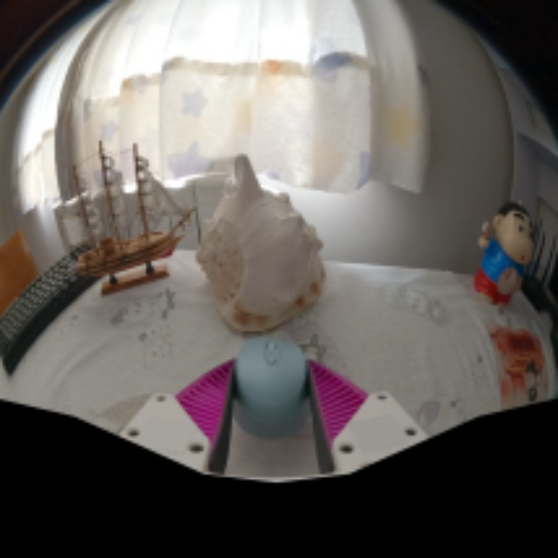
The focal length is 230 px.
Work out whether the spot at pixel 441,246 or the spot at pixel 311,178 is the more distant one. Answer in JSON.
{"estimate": "spot at pixel 441,246"}
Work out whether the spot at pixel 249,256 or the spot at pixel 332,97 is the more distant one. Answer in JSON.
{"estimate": "spot at pixel 332,97"}
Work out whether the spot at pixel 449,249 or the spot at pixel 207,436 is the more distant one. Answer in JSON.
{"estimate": "spot at pixel 449,249"}
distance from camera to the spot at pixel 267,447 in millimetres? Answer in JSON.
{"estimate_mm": 157}
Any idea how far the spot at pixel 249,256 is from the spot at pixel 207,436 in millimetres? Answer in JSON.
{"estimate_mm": 193}
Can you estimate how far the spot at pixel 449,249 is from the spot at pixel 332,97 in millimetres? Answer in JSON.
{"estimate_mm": 579}
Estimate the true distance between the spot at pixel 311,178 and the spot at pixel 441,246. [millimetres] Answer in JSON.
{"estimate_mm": 481}
